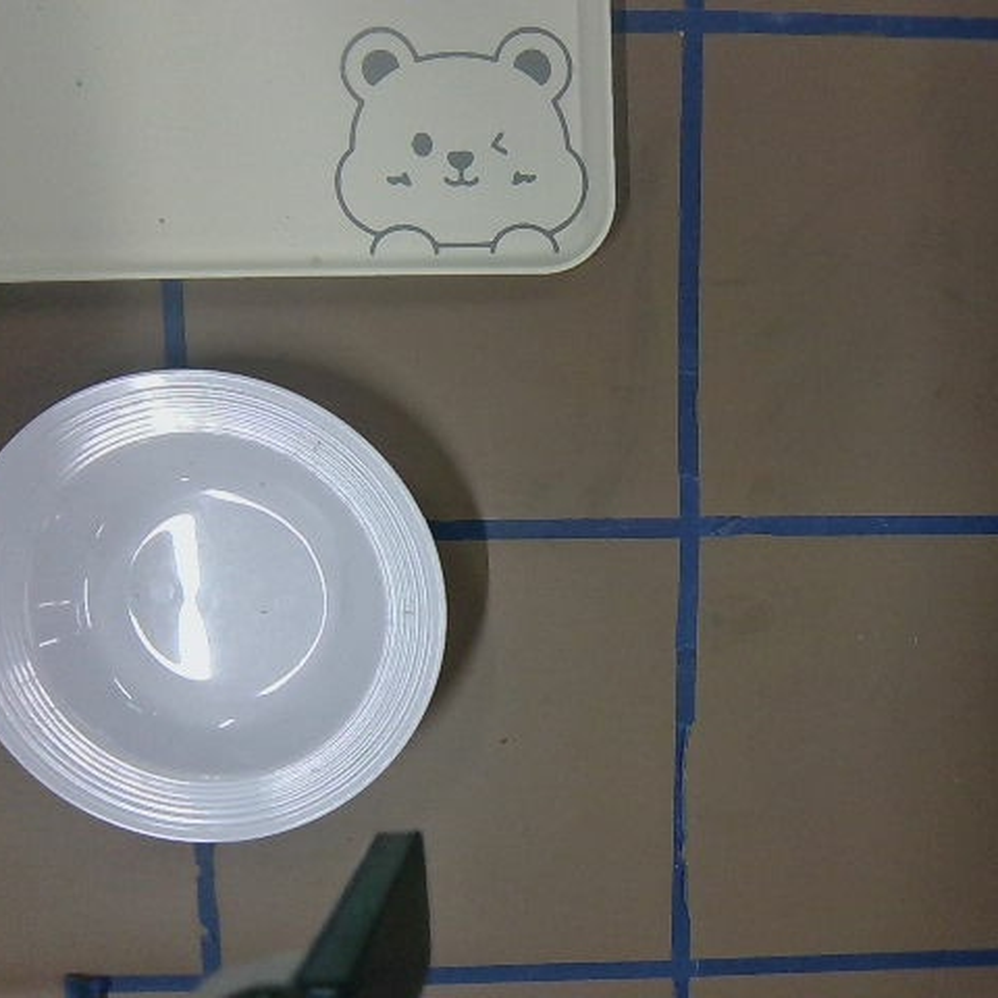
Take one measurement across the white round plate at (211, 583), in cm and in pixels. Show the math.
Physical size ≈ 22.4 cm
Edges: (208, 373), (208, 841)
Apparent size = 841 - 373 = 468 px
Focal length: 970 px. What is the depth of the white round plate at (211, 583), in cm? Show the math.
Distance = focal length * physical size / apparent size = 970 * 22.4 / 468 = 46.4 cm
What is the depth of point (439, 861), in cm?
50.3
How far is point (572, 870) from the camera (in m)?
0.508
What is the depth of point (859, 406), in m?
0.480
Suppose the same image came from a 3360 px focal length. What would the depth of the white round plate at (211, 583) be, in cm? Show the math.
Distance = focal length * physical size / apparent size = 3360 * 22.4 / 468 = 160.8 cm
